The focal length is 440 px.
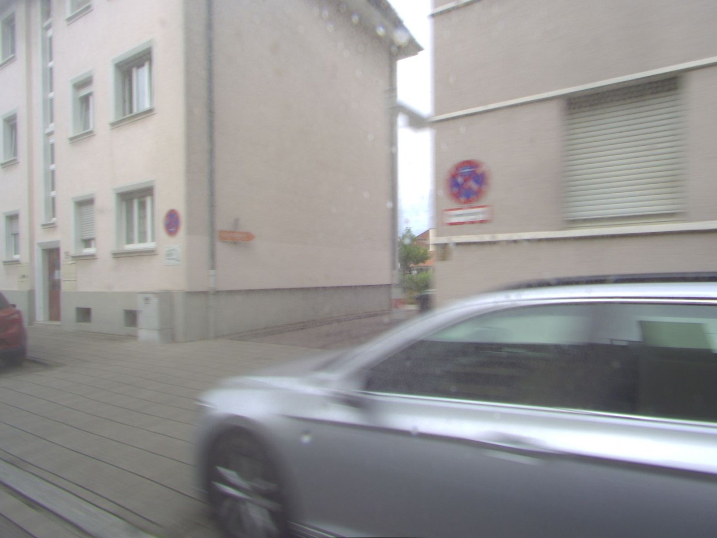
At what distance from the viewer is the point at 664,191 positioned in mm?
4725

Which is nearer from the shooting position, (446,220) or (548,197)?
(548,197)

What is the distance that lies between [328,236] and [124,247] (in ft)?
18.2

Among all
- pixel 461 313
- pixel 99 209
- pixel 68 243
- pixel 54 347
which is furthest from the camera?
pixel 68 243

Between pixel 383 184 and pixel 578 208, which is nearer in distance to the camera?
pixel 578 208

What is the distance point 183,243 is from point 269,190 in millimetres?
2811

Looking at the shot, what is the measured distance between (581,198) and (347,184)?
10.1m

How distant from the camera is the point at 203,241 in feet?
32.5

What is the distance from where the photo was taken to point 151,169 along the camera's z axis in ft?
33.8

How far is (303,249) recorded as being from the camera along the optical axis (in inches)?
500

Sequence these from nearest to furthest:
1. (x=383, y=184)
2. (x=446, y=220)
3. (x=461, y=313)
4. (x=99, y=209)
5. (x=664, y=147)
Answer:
(x=461, y=313), (x=664, y=147), (x=446, y=220), (x=99, y=209), (x=383, y=184)

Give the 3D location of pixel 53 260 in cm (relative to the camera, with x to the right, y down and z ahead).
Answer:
(-936, -26, 1381)

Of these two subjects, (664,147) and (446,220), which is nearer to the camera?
(664,147)

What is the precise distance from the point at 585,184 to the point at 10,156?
17518mm

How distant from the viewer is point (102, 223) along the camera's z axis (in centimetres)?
1153

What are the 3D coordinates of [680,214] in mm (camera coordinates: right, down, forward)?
(3489, -560, 4672)

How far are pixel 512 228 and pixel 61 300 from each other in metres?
12.8

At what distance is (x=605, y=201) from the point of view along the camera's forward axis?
5060mm

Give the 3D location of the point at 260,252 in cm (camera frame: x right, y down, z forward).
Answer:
(-250, -40, 1131)

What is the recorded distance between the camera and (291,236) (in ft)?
40.3

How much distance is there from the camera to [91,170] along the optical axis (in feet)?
38.9

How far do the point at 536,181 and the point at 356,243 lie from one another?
9875mm

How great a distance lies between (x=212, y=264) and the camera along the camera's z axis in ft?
32.8
